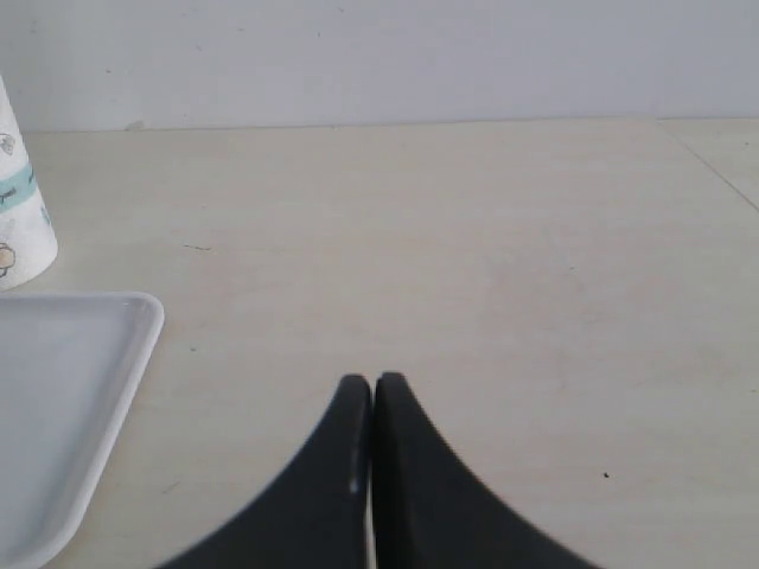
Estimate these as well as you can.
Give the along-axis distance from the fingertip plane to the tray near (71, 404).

About 17.9 cm.

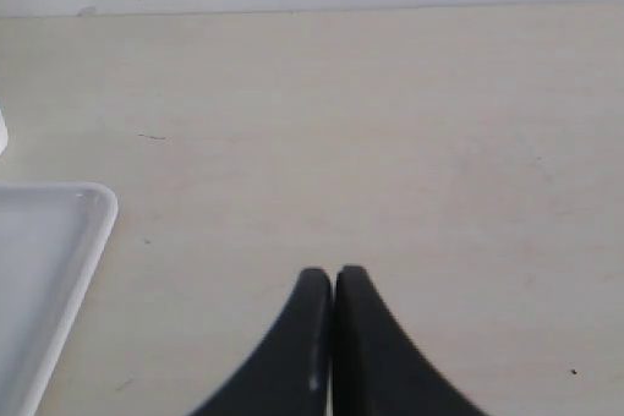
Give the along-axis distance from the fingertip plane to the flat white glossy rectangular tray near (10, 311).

About 17.1 cm.

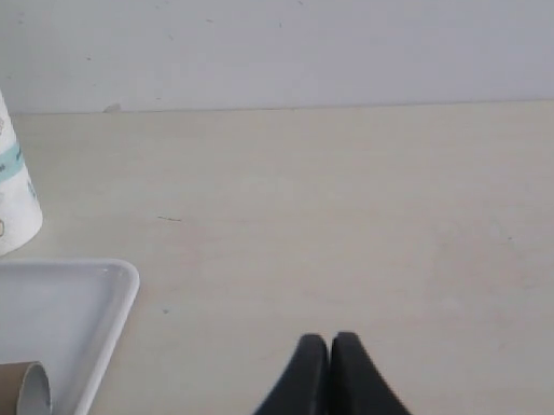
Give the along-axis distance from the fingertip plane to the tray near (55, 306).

About 22.5 cm.

